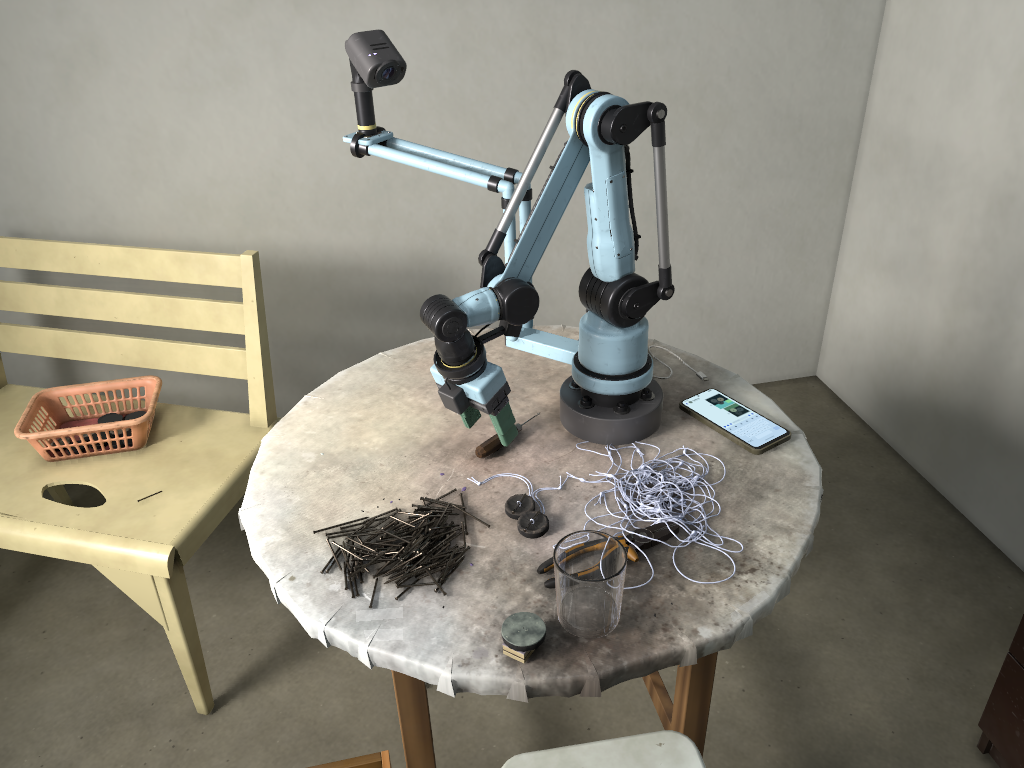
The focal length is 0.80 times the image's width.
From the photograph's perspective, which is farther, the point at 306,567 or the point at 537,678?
the point at 306,567

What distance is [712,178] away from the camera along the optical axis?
7.617 ft

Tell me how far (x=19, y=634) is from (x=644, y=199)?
190.3 centimetres

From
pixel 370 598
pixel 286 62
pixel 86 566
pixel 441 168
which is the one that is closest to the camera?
pixel 370 598

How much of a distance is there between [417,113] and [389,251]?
0.372 meters

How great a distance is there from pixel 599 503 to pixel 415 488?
0.255m

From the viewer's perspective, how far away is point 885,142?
2250 millimetres

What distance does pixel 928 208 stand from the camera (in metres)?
2.117

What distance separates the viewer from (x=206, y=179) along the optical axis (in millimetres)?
2037

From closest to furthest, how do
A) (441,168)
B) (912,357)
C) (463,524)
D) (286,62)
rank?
(463,524)
(441,168)
(286,62)
(912,357)

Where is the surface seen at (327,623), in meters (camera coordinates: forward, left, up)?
(0.938, 0.210, -0.273)

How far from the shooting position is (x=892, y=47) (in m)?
2.171

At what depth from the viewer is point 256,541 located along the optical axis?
106.0 cm

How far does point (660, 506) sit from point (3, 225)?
1776 millimetres

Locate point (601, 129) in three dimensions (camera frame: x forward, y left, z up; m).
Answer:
(1.004, -0.109, 0.310)

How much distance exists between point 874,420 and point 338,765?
6.143 feet

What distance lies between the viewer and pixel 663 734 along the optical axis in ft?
3.746

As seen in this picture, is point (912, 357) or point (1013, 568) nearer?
point (1013, 568)

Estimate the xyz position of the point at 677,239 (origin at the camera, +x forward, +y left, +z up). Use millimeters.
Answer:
(2395, -482, 420)

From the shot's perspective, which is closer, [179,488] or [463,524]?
[463,524]

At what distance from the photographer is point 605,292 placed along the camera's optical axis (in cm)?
113.6

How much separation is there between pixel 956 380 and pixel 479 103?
1.404 meters

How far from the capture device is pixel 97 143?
194.5 centimetres
